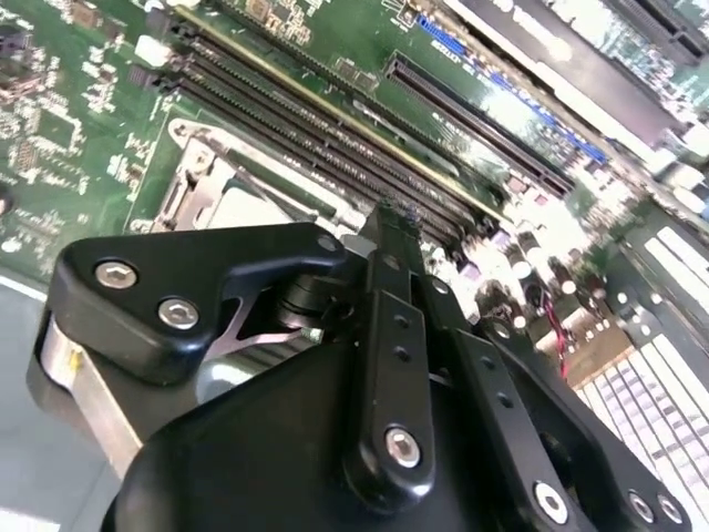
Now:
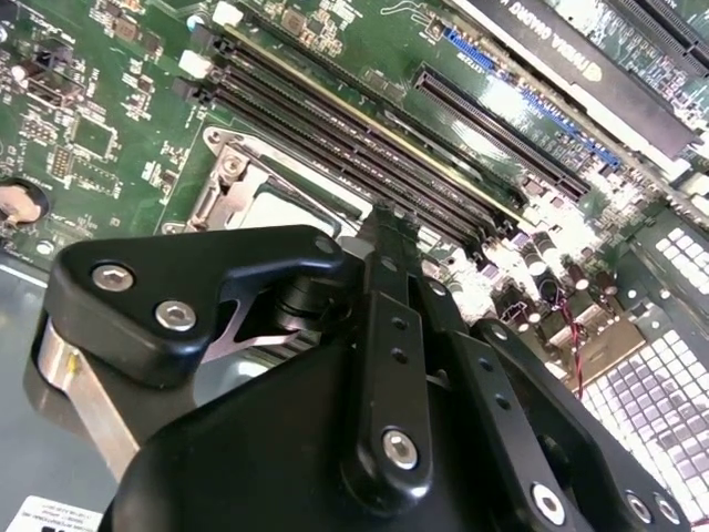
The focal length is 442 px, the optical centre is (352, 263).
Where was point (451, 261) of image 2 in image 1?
[431, 261]
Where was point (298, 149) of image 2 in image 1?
[267, 142]
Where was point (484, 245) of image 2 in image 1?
[464, 245]
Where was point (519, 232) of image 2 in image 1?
[499, 231]
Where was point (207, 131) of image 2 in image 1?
[173, 123]
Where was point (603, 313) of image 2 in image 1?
[591, 317]
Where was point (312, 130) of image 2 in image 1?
[282, 122]
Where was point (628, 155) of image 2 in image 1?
[604, 144]
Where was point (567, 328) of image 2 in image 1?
[553, 333]
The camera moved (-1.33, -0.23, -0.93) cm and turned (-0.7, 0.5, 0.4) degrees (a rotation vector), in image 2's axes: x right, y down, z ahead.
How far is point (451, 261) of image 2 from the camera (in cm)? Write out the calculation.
Same point in image 1: (431, 261)
Lens distortion: small
Corrected for the turn = (431, 261) rotated by (0.7, -0.5, -0.4) degrees = (427, 255)
Parallax in x = 427 - 451 = -24 px
Pixels from centre = 427 - 352 = 75 px
Depth = (focal length * move right - pixels from centre * move ahead) / parallax = (442 * (-1.33) - 75 * (-0.93)) / (-24) = (-587.86 - (-69.75)) / (-24) = -518.11 / (-24) = 21.6 cm
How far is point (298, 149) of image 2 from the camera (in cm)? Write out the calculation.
Same point in image 1: (267, 142)
Lens distortion: small
Corrected for the turn = (267, 142) rotated by (0.7, -0.5, -0.4) degrees = (262, 137)
Parallax in x = 262 - 298 = -36 px
Pixels from centre = 262 - 352 = -90 px
Depth = (focal length * move right - pixels from centre * move ahead) / parallax = (442 * (-1.33) - (-90) * (-0.93)) / (-36) = (-587.86 - 83.7) / (-36) = -671.56 / (-36) = 18.7 cm
